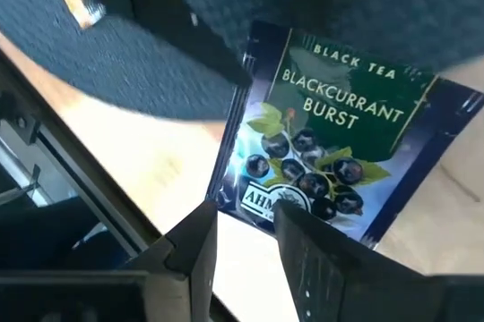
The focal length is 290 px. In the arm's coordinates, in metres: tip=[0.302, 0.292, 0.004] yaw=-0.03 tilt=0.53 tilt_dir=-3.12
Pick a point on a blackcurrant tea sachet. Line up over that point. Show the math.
Blackcurrant tea sachet: pixel (347, 121)
Spot straight below the gripper: (255, 206)
Offset right in the image ≈ 0.026 m
Offset up in the image ≈ 0.035 m
Image right, in the arm's axes = (cos(yaw), sin(yaw)) = (cos(-0.03), sin(-0.03)) = (1.000, -0.030)
Image up, in the arm's axes = (-sin(yaw), cos(yaw)) = (0.030, 1.000)
Move = offset right × image right + offset up × image up = 0.026 × (1.000, -0.030) + 0.035 × (0.030, 1.000) = (0.027, 0.034) m
Goal = tip + move = (0.302, 0.292) + (0.027, 0.034) = (0.329, 0.326) m
Length of the move = √(0.027² + 0.034²) = 0.043 m
Already lined up (within 0.02 m)? 0.043 ≥ 0.02, so no
